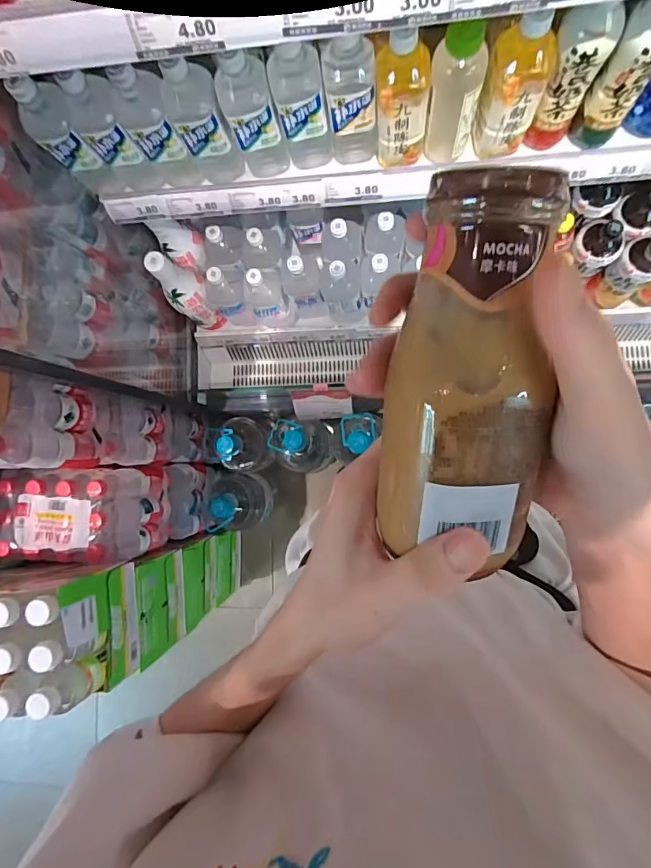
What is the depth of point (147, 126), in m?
0.608
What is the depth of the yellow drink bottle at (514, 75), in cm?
57.4
